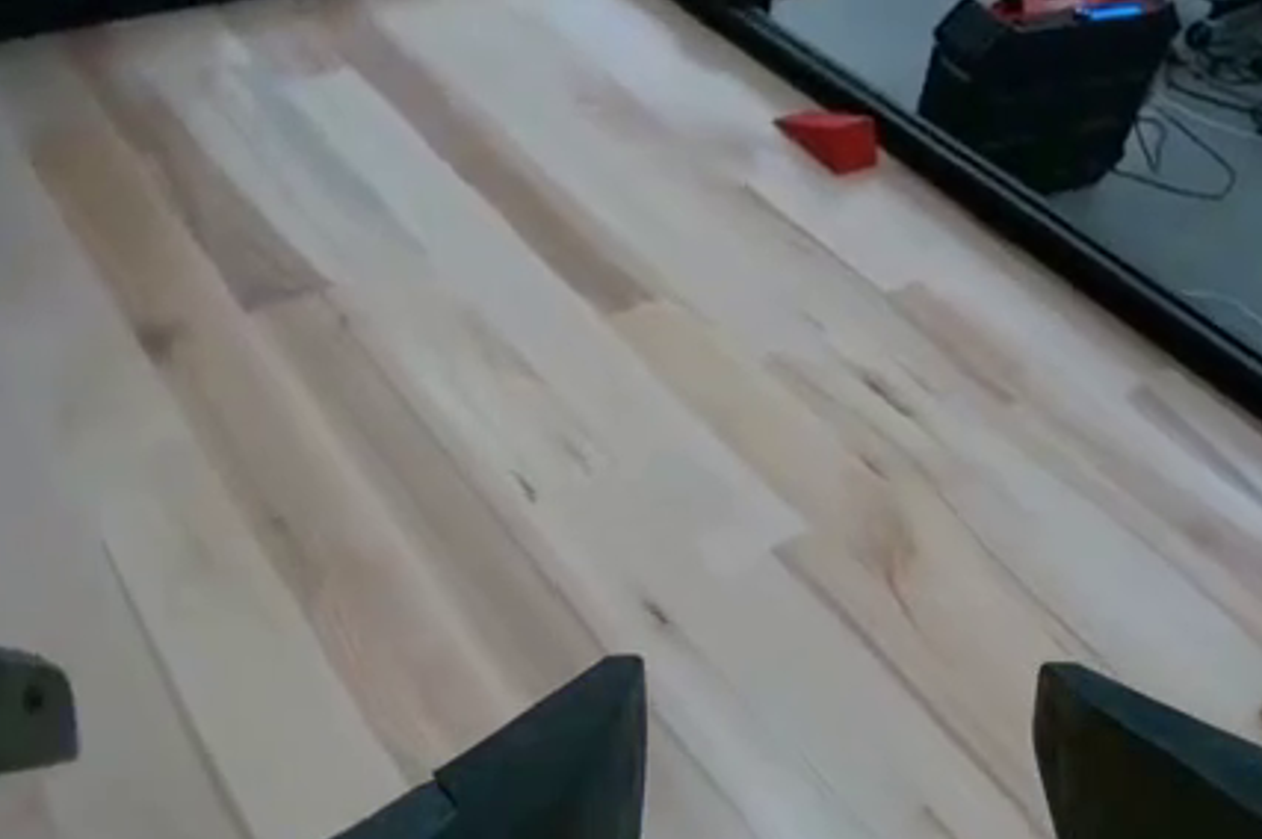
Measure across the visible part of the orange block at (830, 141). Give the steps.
True span: about 4.8 cm
Opposite edges: (793, 141), (876, 141)
Apparent span = 876 - 793 = 83 px
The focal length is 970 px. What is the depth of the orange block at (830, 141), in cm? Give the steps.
Depth = focal length * true span / apparent span = 970 * 4.8 / 83 = 56.1 cm
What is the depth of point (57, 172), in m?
0.471
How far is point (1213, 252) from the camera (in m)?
2.180
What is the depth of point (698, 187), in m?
0.530
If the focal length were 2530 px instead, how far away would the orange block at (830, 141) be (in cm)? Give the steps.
Depth = focal length * true span / apparent span = 2530 * 4.8 / 83 = 146.3 cm
